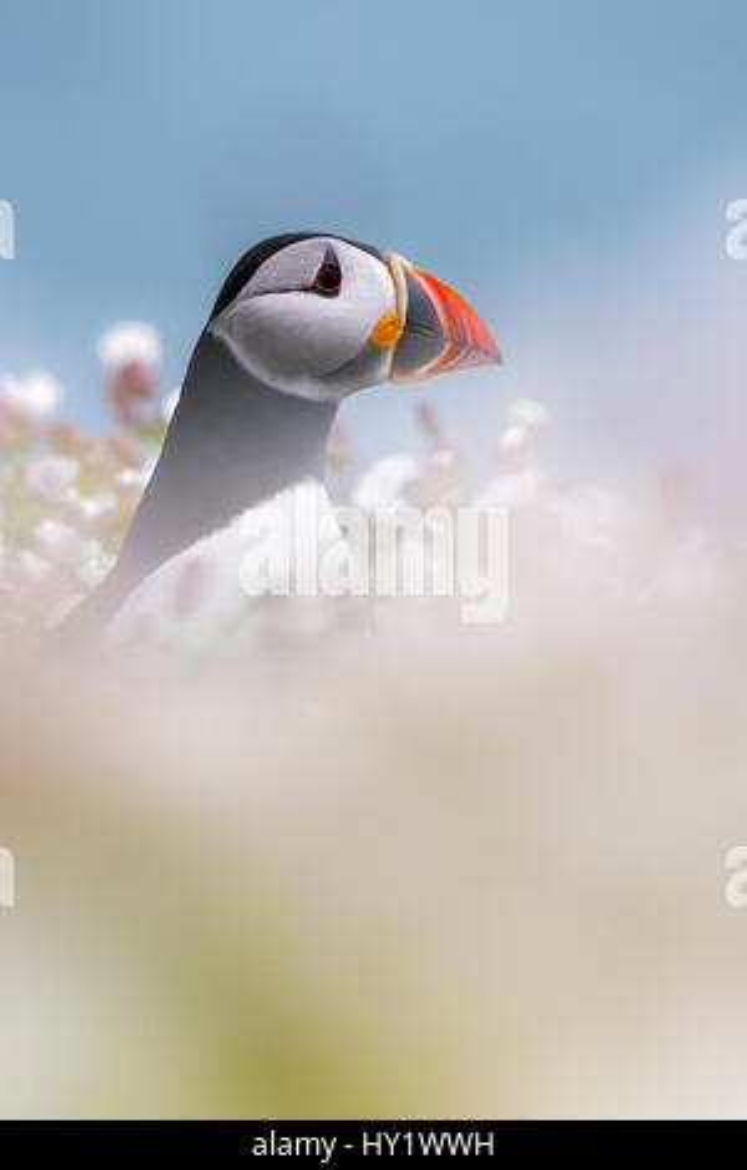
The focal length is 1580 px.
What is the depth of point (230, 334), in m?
0.44
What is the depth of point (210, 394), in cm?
43.6
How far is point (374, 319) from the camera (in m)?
0.45
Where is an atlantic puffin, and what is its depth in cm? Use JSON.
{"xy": [275, 402], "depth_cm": 44.0}
